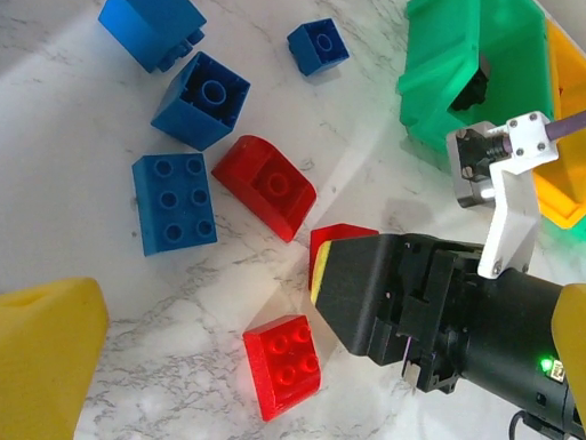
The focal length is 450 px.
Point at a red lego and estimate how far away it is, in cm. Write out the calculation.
Location: (281, 351)
Endpoints: (274, 321), (294, 405)
Size in the image = √((294 − 274)² + (405 − 321)²) = 86 px
Physical size ≈ 4.5 cm
Depth = focal length × physical size / size in the image = 450 × 4.5 / 86 = 23.5 cm
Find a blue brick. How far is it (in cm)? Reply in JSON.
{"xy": [151, 17], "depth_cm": 22.4}
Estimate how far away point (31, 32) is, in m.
0.217
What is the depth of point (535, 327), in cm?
17.8
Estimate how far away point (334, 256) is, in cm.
22.9
